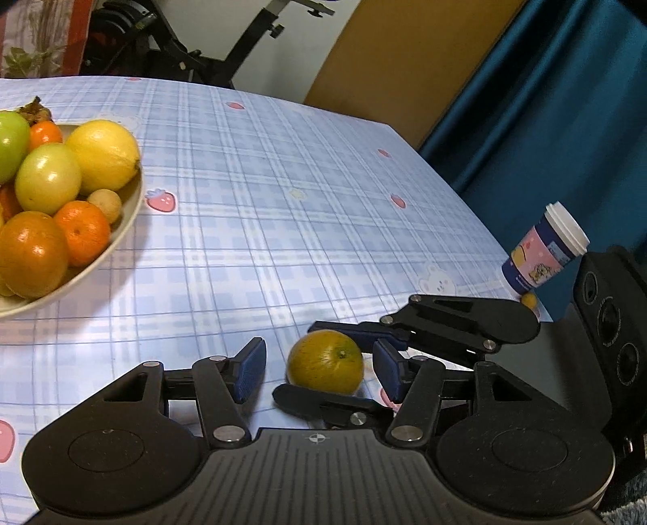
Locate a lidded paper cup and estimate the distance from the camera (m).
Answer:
(545, 249), 0.320 m

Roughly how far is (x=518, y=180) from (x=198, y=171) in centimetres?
59.5

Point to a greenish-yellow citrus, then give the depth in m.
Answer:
(326, 362), 0.143 m

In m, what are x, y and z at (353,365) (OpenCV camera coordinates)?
(0.018, 0.046, 0.146)

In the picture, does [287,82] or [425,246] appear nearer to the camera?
[425,246]

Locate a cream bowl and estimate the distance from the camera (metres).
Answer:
(130, 217), 0.156 metres

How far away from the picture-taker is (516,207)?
51.5 centimetres

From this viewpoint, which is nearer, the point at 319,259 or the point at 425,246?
the point at 319,259

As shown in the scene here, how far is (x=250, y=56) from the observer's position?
100.4 cm

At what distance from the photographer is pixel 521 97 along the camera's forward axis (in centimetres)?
47.3

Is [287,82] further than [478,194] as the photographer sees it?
Yes

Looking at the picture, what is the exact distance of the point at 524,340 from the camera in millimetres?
139

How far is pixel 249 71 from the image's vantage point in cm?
105.4

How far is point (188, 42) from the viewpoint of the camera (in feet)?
3.01

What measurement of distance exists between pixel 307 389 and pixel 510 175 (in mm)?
622

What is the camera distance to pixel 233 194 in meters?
0.25

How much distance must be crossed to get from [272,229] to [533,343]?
0.685 feet

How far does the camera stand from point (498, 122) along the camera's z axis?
21.15 inches

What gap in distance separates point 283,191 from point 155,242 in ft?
0.46

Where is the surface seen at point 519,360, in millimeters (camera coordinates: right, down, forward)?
(107, 46, 129)
